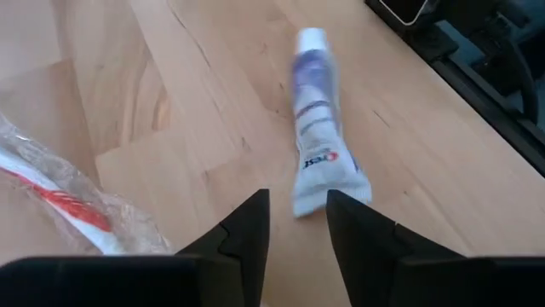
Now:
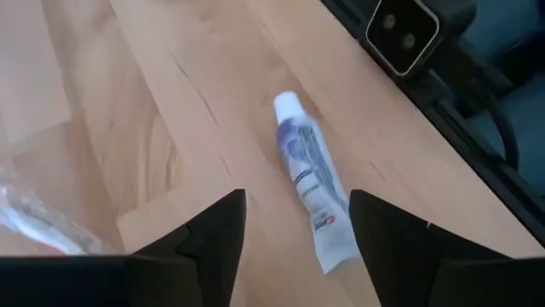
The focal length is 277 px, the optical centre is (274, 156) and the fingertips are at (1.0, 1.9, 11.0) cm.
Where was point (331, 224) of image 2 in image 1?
[332, 161]
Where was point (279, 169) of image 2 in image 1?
[276, 114]
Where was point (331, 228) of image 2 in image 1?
[329, 166]
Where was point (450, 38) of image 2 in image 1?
out of view
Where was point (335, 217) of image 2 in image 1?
[338, 154]
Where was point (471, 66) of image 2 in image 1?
[485, 4]
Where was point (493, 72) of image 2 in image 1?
[509, 6]
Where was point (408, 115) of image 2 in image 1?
[415, 69]
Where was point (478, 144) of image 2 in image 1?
[493, 99]
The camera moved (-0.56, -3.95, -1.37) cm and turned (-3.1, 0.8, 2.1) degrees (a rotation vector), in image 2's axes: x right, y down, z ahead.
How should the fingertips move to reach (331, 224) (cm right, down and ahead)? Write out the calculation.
Match in image 1: (332, 161)
Lens distortion: small
Without the rotation = (332, 161) rotated by (3.1, -0.8, -2.1) degrees = (328, 144)
Disparity in y = 144 - 224 = -80 px
Pixels from centre = 144 - 156 = -12 px
Depth = (focal length × move down - pixels from centre × move ahead) / disparity = (277 × (-3.95) - (-12) × (-1.37)) / (-80) = (-1094.15 - 16.44) / (-80) = -1110.59 / (-80) = 13.9 cm
Right of the camera = (x - centre x) × depth / focal length = (331 - 274) × 13.9 / 277 = 2.9 cm
Down from the camera = (y - centre y) × depth / focal length = (224 - 156) × 13.9 / 277 = 3.4 cm
From the fingertips = (right, down, depth) - fingertips = (2.9, 3.4, 13.9) - (1.0, 1.9, 11.0) = (1.9, 1.5, 2.9) cm
Would the fingertips close on that exact spot? no
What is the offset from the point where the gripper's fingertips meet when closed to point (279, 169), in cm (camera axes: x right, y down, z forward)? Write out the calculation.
Match in image 1: (276, 114)
Lens distortion: small
Without the rotation = (276, 114) rotated by (3.1, -0.8, -2.1) degrees = (270, 99)
Disparity in y = 99 - 169 = -70 px
Pixels from centre = 99 - 156 = -57 px
Depth = (focal length × move down - pixels from centre × move ahead) / disparity = (277 × (-3.95) - (-57) × (-1.37)) / (-70) = (-1094.15 - 78.09) / (-70) = -1172.24 / (-70) = 16.7 cm
Right of the camera = (x - centre x) × depth / focal length = (279 - 274) × 16.7 / 277 = 0.3 cm
Down from the camera = (y - centre y) × depth / focal length = (169 - 156) × 16.7 / 277 = 0.8 cm
From the fingertips = (right, down, depth) - fingertips = (0.3, 0.8, 16.7) - (1.0, 1.9, 11.0) = (-0.7, -1.1, 5.7) cm
Would the fingertips close on that exact spot? no
